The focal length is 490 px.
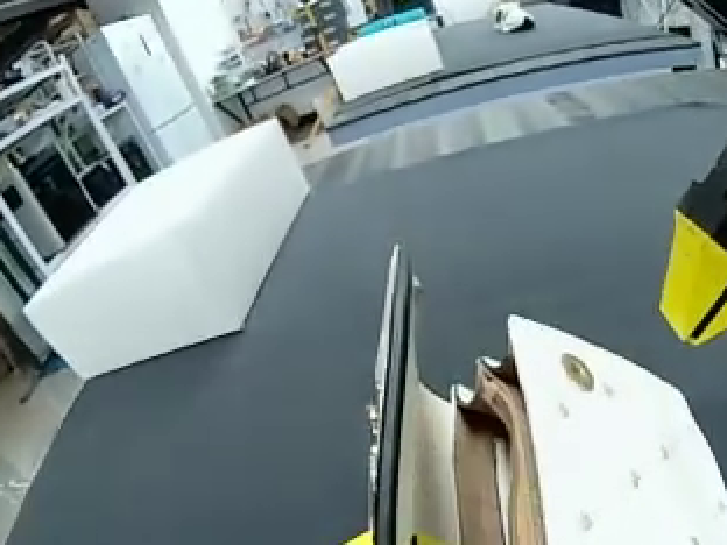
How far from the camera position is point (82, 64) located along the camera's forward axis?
4.17m

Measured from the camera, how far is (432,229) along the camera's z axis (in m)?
0.56

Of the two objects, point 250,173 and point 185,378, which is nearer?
point 185,378

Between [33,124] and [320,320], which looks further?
[33,124]

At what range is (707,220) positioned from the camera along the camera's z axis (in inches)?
5.02

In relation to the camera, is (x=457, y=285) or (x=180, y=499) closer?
(x=180, y=499)

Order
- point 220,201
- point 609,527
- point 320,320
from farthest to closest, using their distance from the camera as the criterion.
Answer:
1. point 220,201
2. point 320,320
3. point 609,527

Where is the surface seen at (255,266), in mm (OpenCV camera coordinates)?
(-135, -10, 610)

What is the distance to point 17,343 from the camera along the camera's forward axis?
3405 mm

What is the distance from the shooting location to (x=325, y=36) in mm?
5007

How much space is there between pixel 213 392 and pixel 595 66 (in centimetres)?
112.7

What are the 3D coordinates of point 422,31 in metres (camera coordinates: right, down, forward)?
(0.173, -0.774, 1.428)

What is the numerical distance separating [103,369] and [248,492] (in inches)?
15.27

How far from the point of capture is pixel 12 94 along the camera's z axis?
10.176 ft

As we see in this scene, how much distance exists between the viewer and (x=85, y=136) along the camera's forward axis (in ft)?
12.37

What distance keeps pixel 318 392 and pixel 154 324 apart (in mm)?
261

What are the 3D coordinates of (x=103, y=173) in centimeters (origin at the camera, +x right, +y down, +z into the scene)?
(-224.0, -94.4, 382.5)

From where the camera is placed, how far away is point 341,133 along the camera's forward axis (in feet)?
4.05

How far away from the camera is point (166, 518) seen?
34.9 cm

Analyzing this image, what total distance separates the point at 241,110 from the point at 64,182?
8.444 ft

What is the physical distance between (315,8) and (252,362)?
5339mm

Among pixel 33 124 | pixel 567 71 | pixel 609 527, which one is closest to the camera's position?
pixel 609 527

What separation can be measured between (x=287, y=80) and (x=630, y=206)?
543.7cm
